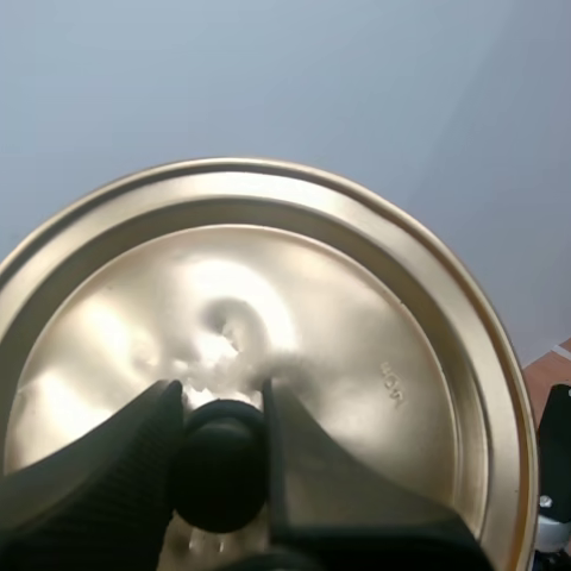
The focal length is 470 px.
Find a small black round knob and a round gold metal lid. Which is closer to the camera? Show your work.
Small black round knob: pixel (218, 472), depth: about 10.8 cm
Round gold metal lid: pixel (214, 274), depth: about 14.1 cm
Comparison: 10.8 < 14.1
Closer to the camera: small black round knob
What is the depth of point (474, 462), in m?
0.129
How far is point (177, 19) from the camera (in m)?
0.351
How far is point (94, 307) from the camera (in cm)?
14.1
